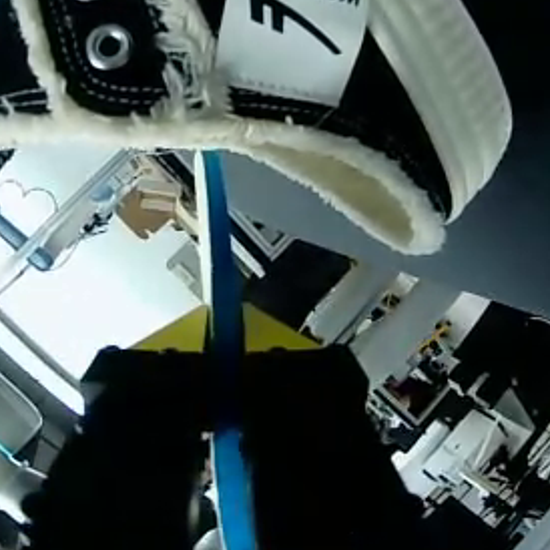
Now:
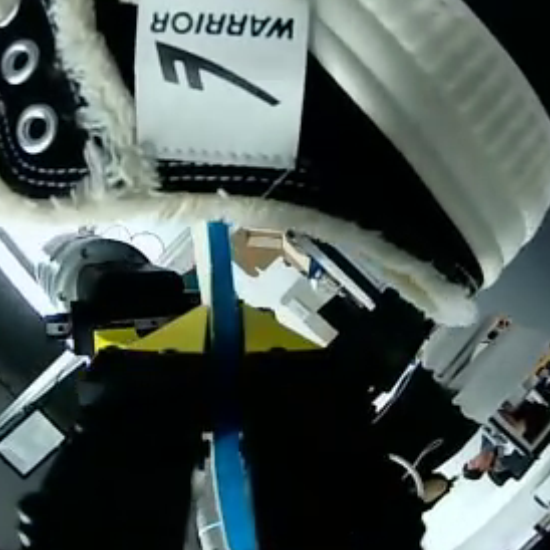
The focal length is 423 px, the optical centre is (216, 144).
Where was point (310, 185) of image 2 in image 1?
[348, 121]
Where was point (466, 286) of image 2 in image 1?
[441, 216]
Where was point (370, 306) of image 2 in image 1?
[259, 272]
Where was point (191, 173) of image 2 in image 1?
[257, 102]
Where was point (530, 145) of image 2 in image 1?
[495, 114]
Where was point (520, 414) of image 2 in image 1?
[405, 390]
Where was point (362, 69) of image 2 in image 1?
[397, 39]
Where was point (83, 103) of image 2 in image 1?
[163, 28]
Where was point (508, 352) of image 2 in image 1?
[394, 330]
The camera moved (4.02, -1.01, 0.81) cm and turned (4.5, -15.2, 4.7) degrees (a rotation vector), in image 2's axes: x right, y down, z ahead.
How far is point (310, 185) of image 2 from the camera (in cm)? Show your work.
Same point in image 1: (348, 121)
Lens distortion: small
Corrected for the turn = (348, 121) rotated by (-4.5, 15.2, -4.7) degrees = (484, 136)
Parallax in x = 484 - 310 = 174 px
Pixels from centre = 484 - 216 = 268 px
Depth = (focal length × move right - pixels from centre × move ahead) / parallax = (423 × 4.02 - 268 × 0.81) / 174 = (1700.46 - 217.08) / 174 = 1483.38 / 174 = 8.5 cm
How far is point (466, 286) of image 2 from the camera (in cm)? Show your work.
Same point in image 1: (441, 216)
Lens distortion: too large to triangulate
Estimated depth ≈ 8.4 cm
